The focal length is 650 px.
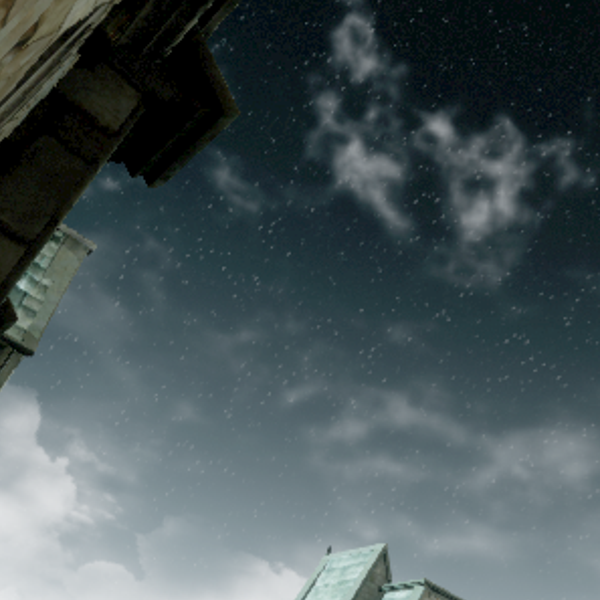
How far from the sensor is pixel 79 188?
2.80 m

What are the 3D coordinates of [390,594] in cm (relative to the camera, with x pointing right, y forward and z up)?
(542, 3551, -1678)

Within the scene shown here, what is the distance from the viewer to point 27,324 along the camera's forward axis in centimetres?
1753

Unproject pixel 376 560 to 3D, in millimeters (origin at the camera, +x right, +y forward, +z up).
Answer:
(4812, 37064, -15398)

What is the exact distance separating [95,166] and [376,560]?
125 feet

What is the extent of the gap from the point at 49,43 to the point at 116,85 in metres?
1.45

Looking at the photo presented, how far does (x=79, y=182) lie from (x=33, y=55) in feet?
4.08

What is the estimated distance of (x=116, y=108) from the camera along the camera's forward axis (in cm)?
307

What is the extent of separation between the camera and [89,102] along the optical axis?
9.79 ft

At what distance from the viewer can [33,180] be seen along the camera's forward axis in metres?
2.65

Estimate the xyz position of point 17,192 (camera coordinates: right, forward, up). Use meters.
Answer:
(-1.00, 2.58, 0.38)

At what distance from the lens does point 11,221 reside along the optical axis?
2518 millimetres

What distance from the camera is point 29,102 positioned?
2374 millimetres

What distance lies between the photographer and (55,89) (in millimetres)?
2898

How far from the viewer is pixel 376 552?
37724 millimetres

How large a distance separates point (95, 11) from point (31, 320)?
16.8 metres

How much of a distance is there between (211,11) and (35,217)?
1701mm
